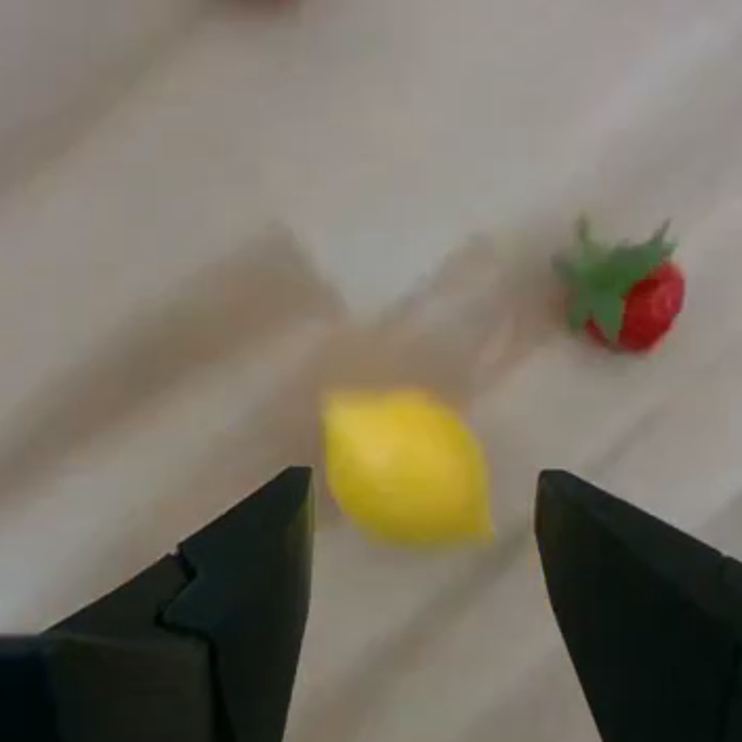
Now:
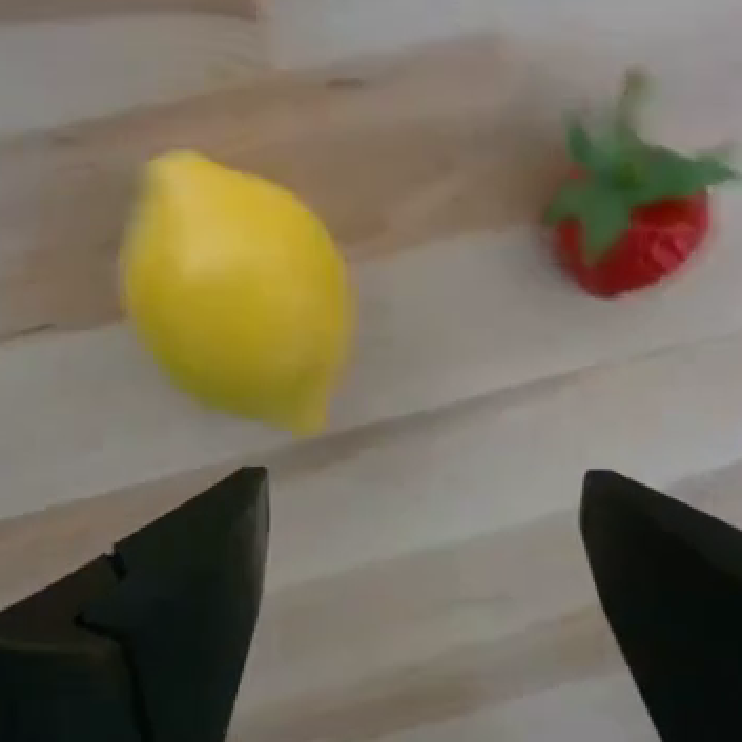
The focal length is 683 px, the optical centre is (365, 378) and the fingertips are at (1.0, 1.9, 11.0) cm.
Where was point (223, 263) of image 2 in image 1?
[392, 457]
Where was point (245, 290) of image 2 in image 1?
[412, 468]
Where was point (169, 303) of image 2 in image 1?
[368, 496]
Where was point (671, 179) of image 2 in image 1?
[638, 263]
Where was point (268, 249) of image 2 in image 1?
[416, 437]
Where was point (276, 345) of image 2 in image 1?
[444, 497]
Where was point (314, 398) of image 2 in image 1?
[480, 516]
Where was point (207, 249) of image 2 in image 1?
[377, 454]
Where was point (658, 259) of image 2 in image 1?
[661, 316]
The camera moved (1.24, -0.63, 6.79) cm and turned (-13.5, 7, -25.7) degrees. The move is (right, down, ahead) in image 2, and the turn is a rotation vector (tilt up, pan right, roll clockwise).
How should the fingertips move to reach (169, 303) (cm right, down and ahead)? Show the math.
Same point in image 1: (368, 496)
Lens distortion: small
Corrected for the turn = (368, 496) rotated by (13.5, -7, 25.7) degrees = (271, 310)
Parallax in x = 271 - 169 = 102 px
Pixels from centre = 271 - 365 = -94 px
Depth = (focal length × move right - pixels from centre × move ahead) / parallax = (683 × 1.24 - (-94) × 6.79) / 102 = (846.92 - (-638.26)) / 102 = 1485.18 / 102 = 14.6 cm
Right of the camera = (x - centre x) × depth / focal length = (169 - 365) × 14.6 / 683 = -4.2 cm
Down from the camera = (y - centre y) × depth / focal length = (303 - 378) × 14.6 / 683 = -1.6 cm
From the fingertips = (right, down, depth) - fingertips = (-4.2, -1.6, 14.6) - (1.0, 1.9, 11.0) = (-5.2, -3.5, 3.6) cm
Between the fingers? no
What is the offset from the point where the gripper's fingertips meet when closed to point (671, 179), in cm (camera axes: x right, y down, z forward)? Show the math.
Same point in image 1: (638, 263)
Lens distortion: small
Corrected for the turn = (638, 263) rotated by (13.5, -7, 25.7) degrees = (616, 218)
Parallax in x = 616 - 671 = -55 px
Pixels from centre = 616 - 365 = 251 px
Depth = (focal length × move right - pixels from centre × move ahead) / parallax = (683 × 1.24 - 251 × 6.79) / (-55) = (846.92 - 1704.29) / (-55) = -857.37 / (-55) = 15.6 cm
Right of the camera = (x - centre x) × depth / focal length = (671 - 365) × 15.6 / 683 = 7.0 cm
Down from the camera = (y - centre y) × depth / focal length = (179 - 378) × 15.6 / 683 = -4.5 cm
From the fingertips = (right, down, depth) - fingertips = (7.0, -4.5, 15.6) - (1.0, 1.9, 11.0) = (6.0, -6.4, 4.6) cm
Between the fingers? no
